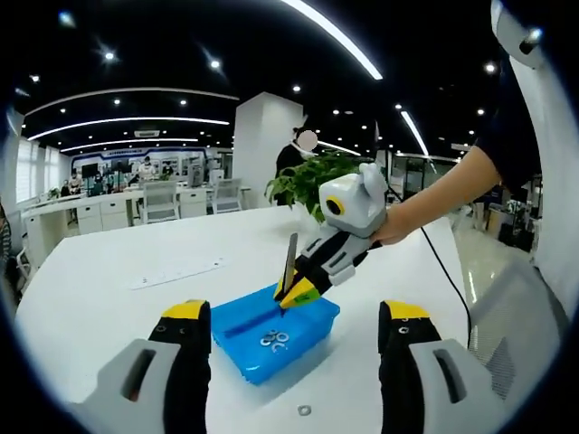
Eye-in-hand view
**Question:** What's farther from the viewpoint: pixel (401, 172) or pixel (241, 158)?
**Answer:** pixel (401, 172)

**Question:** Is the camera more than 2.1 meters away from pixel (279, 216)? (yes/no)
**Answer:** no

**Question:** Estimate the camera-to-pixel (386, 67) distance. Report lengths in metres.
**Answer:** 2.00

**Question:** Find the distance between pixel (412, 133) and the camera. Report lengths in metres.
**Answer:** 4.04

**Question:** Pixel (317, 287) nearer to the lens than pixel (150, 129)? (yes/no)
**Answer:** yes

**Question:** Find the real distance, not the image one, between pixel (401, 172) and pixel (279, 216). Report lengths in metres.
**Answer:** 5.19

